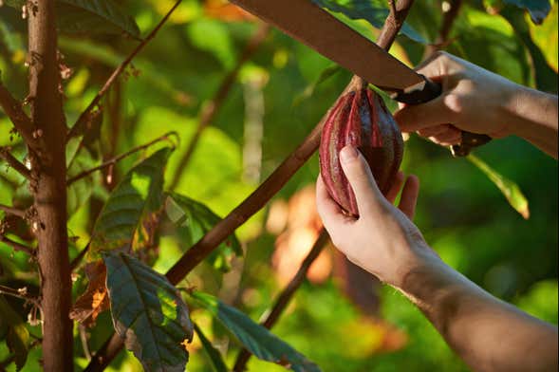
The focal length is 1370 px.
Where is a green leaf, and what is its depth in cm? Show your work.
Position in the image: (130, 203)
Endpoints: (97, 251), (169, 148)
Size in the image = sqrt((169 - 97)^2 + (251 - 148)^2) = 126 px
Actual size ≈ 14.0 cm
Depth = focal length * actual size / size in the image = 1370 * 14.0 / 126 = 152.2 cm
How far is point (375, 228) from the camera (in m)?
1.245
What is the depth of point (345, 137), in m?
1.289
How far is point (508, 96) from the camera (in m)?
1.375
